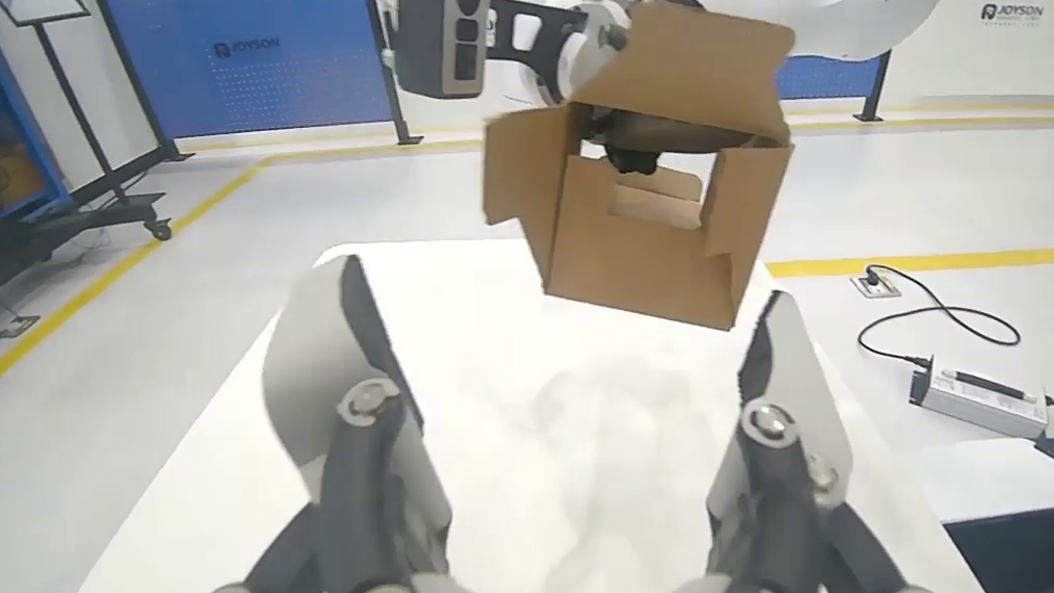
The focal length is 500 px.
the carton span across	10.1 centimeters
